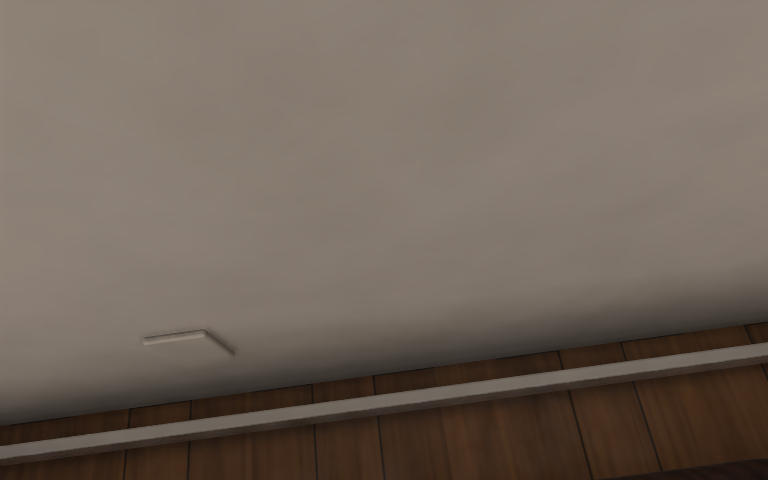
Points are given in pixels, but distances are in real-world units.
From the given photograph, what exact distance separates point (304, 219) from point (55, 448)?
0.863 metres

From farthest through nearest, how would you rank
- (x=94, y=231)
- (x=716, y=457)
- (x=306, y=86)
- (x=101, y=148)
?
(x=716, y=457) → (x=94, y=231) → (x=101, y=148) → (x=306, y=86)

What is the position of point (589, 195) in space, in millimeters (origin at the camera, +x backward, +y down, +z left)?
(-530, -44, -203)

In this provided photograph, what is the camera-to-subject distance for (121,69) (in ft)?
1.050

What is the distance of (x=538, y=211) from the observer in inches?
21.58

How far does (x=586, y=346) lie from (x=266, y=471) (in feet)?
2.293

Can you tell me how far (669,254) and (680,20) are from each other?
0.438 m

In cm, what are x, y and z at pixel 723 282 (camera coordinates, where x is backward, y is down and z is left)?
(-83.7, 6.6, -53.0)

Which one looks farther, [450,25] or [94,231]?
[94,231]

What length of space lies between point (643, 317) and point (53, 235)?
919 millimetres

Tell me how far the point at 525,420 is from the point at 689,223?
0.588m

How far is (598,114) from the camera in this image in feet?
1.360

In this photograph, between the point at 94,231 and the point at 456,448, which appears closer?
the point at 94,231

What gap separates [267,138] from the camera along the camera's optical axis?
0.393m

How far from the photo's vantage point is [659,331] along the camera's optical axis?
1.079 m

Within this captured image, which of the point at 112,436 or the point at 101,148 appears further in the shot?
the point at 112,436

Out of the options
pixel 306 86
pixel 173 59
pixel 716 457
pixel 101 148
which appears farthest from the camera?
pixel 716 457

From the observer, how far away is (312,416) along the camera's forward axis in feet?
3.326

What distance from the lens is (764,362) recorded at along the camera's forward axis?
106.5 cm

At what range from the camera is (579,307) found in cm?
86.6

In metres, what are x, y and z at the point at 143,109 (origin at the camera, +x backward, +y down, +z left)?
(-0.352, -0.086, 0.158)

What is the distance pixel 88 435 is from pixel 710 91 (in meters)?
1.135

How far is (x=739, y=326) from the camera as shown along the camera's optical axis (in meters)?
1.113
